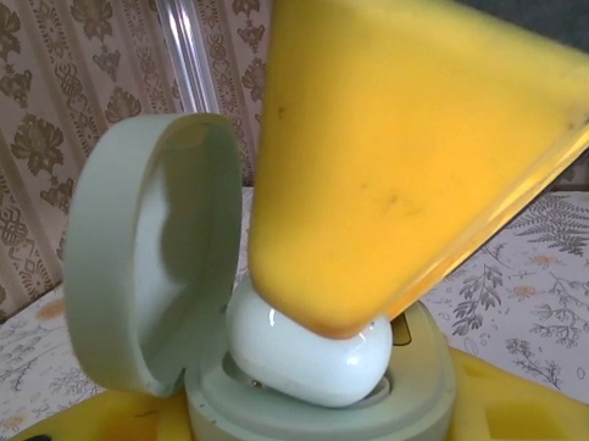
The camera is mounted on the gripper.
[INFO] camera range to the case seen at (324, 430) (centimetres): 5.4
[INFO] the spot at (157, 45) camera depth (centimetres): 73.5
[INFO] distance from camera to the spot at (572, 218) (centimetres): 50.7
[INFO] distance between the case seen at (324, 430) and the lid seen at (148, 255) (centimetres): 3.6
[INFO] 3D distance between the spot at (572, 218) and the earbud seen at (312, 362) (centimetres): 54.2
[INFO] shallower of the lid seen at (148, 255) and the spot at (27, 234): lid seen at (148, 255)
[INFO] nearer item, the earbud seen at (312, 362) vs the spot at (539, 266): earbud seen at (312, 362)
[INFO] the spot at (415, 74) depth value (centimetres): 4.1
